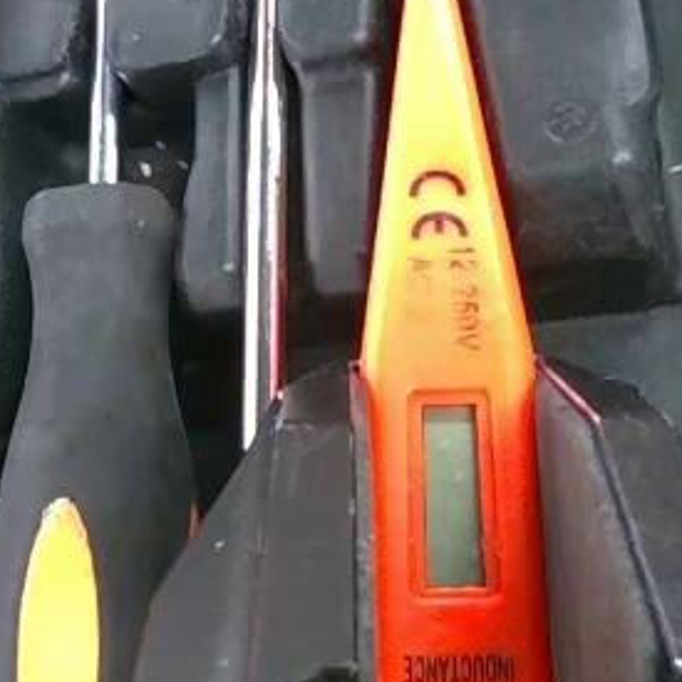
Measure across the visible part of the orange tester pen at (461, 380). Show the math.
Actual size ≈ 1.6 cm
Endpoints: (366, 383), (534, 378)
Size in pixels = √((534 - 366)² + (383 - 378)²) = 168 px
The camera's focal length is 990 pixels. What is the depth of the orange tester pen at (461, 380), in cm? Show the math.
Distance = focal length · actual size / size in pixels = 990 · 1.6 / 168 = 9.4 cm
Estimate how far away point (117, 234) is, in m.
0.116
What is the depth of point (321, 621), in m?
0.062
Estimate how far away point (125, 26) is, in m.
0.123
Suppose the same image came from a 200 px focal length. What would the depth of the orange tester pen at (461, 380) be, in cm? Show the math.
Distance = focal length · actual size / size in pixels = 200 · 1.6 / 168 = 1.9 cm
